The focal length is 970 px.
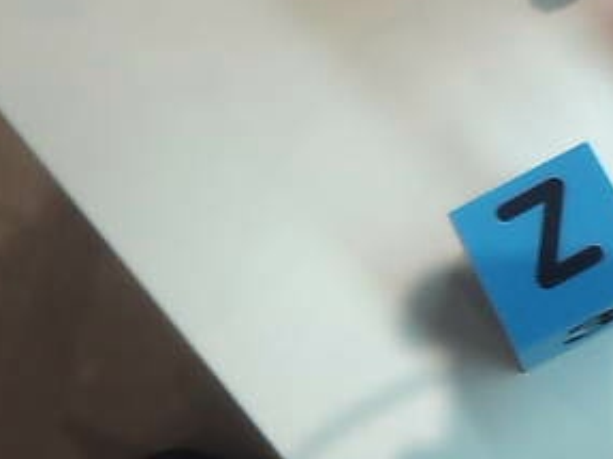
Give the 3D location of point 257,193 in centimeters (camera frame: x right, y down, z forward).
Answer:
(-1.8, -1.4, 37.2)

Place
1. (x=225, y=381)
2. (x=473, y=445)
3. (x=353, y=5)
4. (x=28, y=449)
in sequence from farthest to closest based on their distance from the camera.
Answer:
1. (x=28, y=449)
2. (x=353, y=5)
3. (x=225, y=381)
4. (x=473, y=445)

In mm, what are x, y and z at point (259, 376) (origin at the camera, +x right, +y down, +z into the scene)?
(-16, 52, 354)

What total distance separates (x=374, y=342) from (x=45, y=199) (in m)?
0.951

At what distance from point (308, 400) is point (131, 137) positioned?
0.413 feet

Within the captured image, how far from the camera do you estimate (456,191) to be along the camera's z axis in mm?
353

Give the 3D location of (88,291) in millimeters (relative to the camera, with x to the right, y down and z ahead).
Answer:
(-251, 71, 1190)

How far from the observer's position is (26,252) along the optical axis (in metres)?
1.224

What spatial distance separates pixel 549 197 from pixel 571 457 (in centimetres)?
9.1

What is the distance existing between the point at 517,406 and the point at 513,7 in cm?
15.1

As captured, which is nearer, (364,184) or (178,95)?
(364,184)

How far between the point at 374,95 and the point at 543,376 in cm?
12.4

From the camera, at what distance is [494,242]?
0.963ft

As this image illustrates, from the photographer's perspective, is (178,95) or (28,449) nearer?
(178,95)

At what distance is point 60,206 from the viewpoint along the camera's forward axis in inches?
48.16

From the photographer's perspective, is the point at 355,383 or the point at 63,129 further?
the point at 63,129

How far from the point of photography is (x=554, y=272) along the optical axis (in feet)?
0.941

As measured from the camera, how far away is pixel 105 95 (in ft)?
1.310

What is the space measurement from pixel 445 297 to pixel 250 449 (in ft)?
2.589

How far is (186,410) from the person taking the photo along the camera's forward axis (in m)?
1.126

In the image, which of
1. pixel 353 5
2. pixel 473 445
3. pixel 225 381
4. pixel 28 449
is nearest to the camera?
pixel 473 445

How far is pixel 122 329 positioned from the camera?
45.96 inches

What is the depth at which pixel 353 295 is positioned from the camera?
1.157ft
